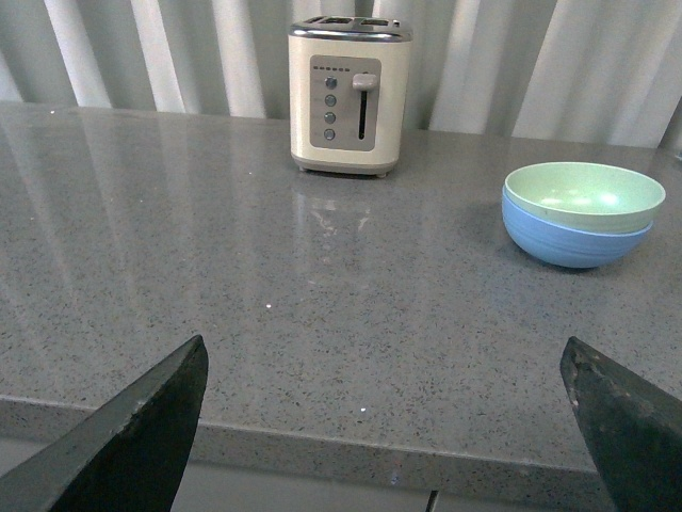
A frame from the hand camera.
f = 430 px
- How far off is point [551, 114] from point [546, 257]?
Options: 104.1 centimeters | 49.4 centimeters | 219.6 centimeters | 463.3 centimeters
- 49.4 centimeters
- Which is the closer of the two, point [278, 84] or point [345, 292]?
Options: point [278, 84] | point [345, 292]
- point [345, 292]
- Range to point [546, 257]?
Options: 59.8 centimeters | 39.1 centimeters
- 39.1 centimeters
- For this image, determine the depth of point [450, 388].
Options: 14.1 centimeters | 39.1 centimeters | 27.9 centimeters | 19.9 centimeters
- 27.9 centimeters
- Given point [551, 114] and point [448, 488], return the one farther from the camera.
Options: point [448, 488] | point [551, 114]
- point [551, 114]
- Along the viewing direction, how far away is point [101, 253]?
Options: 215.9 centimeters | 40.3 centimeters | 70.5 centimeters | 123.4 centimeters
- 40.3 centimeters
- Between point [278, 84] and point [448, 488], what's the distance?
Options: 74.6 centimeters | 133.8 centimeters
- 74.6 centimeters
